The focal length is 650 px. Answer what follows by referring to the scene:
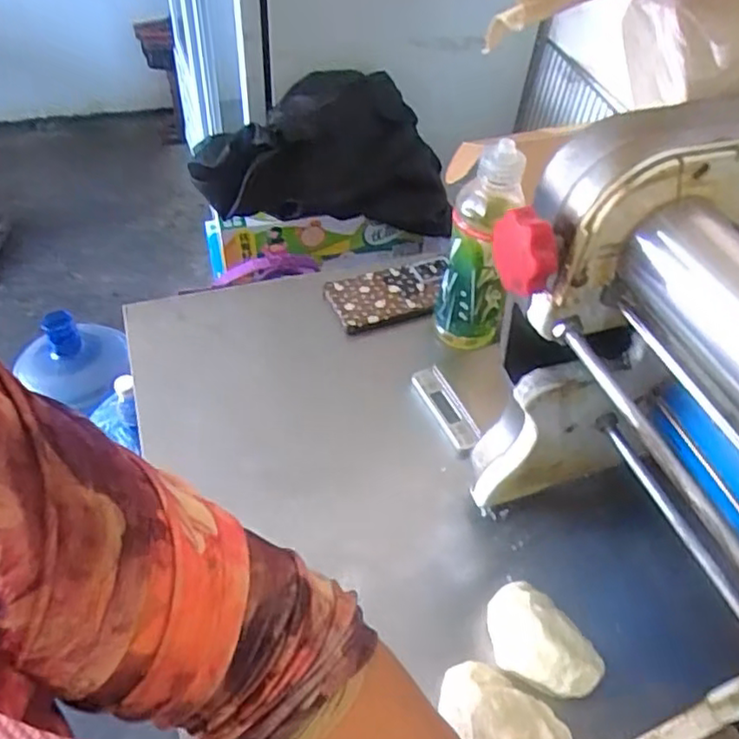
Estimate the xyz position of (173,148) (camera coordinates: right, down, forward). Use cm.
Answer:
(-72.6, -81.5, 241.3)

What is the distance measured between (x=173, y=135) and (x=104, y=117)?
235 mm

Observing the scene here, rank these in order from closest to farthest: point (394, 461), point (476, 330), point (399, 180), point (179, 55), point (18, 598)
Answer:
point (18, 598), point (394, 461), point (476, 330), point (399, 180), point (179, 55)

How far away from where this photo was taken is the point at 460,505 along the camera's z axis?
594 millimetres

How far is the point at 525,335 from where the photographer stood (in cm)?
45.0

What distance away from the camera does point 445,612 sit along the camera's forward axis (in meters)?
0.538

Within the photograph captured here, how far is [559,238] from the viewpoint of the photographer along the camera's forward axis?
0.357m

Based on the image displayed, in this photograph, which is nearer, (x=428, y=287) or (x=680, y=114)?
(x=680, y=114)

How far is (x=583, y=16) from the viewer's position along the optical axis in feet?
3.608

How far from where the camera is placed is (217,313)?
73.9 cm

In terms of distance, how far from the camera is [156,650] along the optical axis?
0.849 feet

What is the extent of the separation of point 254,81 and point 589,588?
976 mm

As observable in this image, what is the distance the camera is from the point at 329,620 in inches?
12.26

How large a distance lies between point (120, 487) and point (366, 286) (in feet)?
1.763

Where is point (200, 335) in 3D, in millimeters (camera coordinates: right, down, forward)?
(-187, -38, 724)

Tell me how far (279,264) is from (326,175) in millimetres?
173

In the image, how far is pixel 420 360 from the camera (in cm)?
71.1

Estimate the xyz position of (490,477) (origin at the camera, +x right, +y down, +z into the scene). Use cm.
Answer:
(10.2, 9.1, 54.9)

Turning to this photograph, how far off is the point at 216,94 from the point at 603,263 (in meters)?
1.466

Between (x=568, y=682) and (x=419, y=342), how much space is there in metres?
0.373

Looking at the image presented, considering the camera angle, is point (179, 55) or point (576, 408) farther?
point (179, 55)

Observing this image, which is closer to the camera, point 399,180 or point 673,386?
point 673,386

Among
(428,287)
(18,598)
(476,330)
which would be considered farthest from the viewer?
(428,287)
